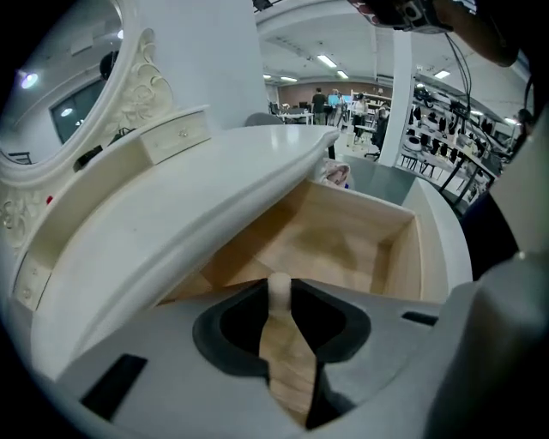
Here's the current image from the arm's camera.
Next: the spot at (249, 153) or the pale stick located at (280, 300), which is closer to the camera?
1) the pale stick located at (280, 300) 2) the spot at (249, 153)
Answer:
1
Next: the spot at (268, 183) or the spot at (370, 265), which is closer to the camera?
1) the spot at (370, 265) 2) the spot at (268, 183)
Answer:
2
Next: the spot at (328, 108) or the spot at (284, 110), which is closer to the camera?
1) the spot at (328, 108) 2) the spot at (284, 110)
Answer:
1
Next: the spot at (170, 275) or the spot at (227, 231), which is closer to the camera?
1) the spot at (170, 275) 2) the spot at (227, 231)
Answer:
1
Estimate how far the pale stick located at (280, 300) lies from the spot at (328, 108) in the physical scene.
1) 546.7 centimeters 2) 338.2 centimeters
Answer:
1
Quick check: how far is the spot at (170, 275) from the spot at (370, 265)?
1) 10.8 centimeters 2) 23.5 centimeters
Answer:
2
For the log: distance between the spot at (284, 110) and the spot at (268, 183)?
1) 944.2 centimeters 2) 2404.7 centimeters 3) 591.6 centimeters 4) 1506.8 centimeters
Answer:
3
